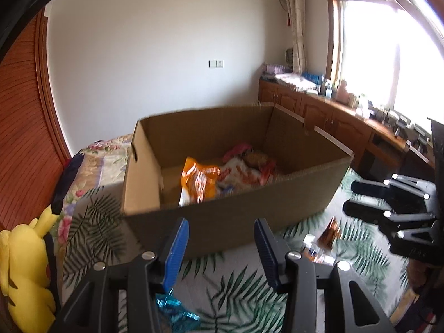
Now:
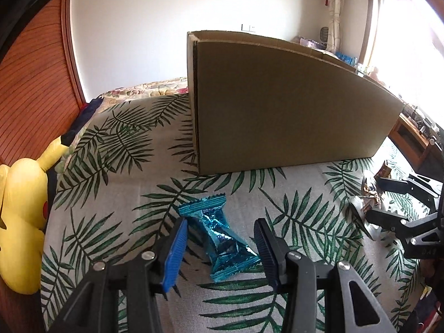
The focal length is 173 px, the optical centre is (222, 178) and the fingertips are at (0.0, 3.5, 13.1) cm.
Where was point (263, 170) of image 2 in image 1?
[206, 258]
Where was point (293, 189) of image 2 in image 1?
[230, 270]
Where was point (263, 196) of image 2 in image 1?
[204, 280]
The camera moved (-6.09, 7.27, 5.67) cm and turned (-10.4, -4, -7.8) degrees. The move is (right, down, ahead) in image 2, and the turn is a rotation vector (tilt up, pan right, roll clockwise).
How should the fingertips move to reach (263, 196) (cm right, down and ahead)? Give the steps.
Same point in image 1: (204, 280)
Lens distortion: too large to triangulate
Depth by eye ≈ 15.7 cm
Right of the camera = (x − centre x) × depth ÷ focal length = (263 − 222) × 15.7 ÷ 173 = 3.7 cm
Down from the camera = (y − centre y) × depth ÷ focal length = (196 − 178) × 15.7 ÷ 173 = 1.6 cm
Offset = (right, down, depth) − fingertips = (3.7, 1.6, 15.7) − (0.0, 3.5, 13.1) = (3.7, -1.9, 2.6) cm
Between the fingers? no
